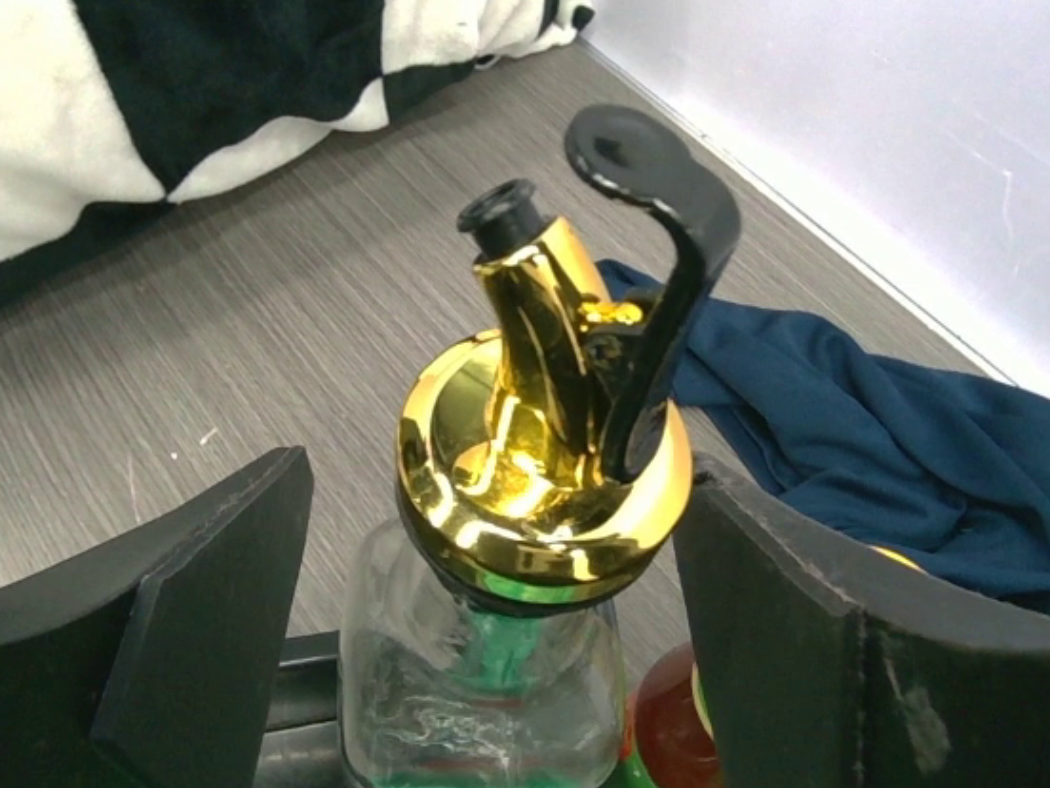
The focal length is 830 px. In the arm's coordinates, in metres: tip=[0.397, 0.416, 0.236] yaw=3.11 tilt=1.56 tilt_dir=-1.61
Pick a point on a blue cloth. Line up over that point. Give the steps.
Blue cloth: pixel (933, 459)
Where the gripper would land: (419, 765)
Error right in the picture ≈ 0.221 m
Error up in the picture ≈ 0.120 m
Picture right, in the arm's axes = (cos(yaw), sin(yaw)) = (cos(3.11), sin(3.11)) = (-1.000, 0.032)
Picture up, in the arm's axes = (-sin(yaw), cos(yaw)) = (-0.032, -1.000)
Move = error right · picture right + error up · picture up = 0.221 · (-1.000, 0.032) + 0.120 · (-0.032, -1.000) = (-0.225, -0.113) m
New position = tip + move = (0.397, 0.416) + (-0.225, -0.113) = (0.172, 0.303) m
Distance to move = √((-0.225)² + (-0.113)²) = 0.252 m
Lined up before the move (within 0.02 m)? 0.252 ≥ 0.02, so no
